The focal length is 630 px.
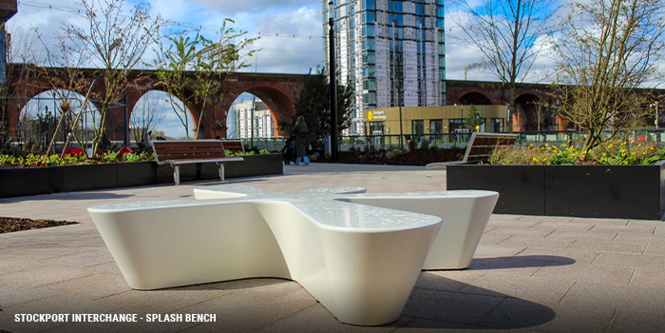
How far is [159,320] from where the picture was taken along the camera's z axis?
11.1 feet

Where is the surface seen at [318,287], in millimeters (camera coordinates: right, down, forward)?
(-78, 682, 3557)

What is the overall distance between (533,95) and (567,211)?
68299mm

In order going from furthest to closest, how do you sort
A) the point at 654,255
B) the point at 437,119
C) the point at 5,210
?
1. the point at 437,119
2. the point at 5,210
3. the point at 654,255

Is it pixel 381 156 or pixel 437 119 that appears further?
pixel 437 119

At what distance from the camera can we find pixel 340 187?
16.8 ft

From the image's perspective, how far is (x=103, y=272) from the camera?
458 cm

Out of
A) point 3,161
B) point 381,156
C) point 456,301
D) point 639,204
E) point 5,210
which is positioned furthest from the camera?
point 381,156

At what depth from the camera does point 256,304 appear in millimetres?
3662

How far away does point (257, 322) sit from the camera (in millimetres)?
3305

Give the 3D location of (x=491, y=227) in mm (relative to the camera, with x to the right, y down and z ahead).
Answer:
(1634, 629, 6488)

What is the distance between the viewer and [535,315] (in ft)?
10.9

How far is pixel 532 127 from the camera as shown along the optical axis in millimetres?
79312

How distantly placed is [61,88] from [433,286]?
17.0 m

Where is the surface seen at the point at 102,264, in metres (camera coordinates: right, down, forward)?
(-1.77, 0.75, 4.84)

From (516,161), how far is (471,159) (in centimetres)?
187

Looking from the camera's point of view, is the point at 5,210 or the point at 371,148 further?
the point at 371,148

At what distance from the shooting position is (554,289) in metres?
3.86

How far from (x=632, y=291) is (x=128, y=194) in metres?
8.58

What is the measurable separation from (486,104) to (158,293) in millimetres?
73229

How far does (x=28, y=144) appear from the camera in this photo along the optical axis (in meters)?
19.3

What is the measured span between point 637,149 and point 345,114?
77.2 ft

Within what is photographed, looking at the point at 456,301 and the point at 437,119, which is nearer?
the point at 456,301
